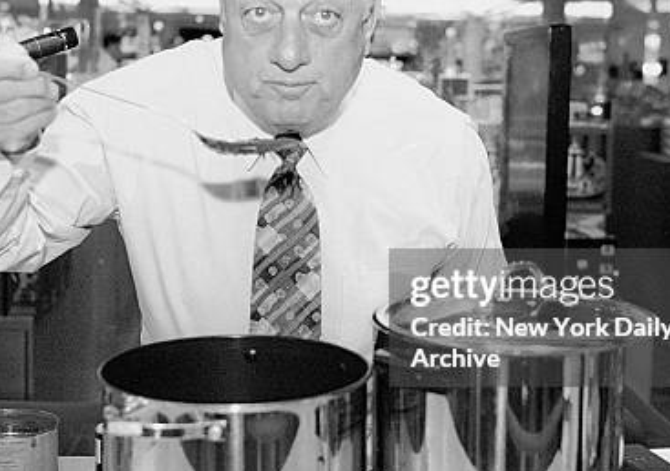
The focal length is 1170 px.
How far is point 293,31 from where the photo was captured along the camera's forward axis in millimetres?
1169

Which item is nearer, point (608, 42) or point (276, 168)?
point (276, 168)

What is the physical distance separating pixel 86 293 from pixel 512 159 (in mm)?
1544

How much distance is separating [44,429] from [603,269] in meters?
1.99

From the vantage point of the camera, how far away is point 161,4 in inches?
569

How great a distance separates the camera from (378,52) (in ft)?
43.6

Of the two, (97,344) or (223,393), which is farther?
(97,344)

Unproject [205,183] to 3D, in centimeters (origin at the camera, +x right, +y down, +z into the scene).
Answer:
(-18, -7, 159)

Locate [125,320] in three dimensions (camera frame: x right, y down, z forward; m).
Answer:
(-0.67, 0.27, 3.72)

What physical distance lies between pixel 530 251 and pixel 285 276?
1.17 metres

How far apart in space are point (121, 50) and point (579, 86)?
5.70 metres

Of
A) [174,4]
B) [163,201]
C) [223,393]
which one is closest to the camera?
[223,393]

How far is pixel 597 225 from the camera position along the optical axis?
17.1 ft

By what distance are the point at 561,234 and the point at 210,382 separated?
162 cm

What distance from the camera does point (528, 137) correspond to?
8.65ft

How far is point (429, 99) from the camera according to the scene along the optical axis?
177 centimetres

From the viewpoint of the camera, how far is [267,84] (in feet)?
3.89

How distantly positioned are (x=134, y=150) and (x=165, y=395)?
25.7 inches

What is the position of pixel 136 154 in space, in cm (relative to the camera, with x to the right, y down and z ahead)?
(-27, -11, 160)

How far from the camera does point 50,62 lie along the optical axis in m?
5.16

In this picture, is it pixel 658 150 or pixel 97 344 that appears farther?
pixel 658 150

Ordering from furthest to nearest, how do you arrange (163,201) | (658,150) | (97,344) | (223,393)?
1. (658,150)
2. (97,344)
3. (163,201)
4. (223,393)

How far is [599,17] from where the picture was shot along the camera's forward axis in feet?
47.6
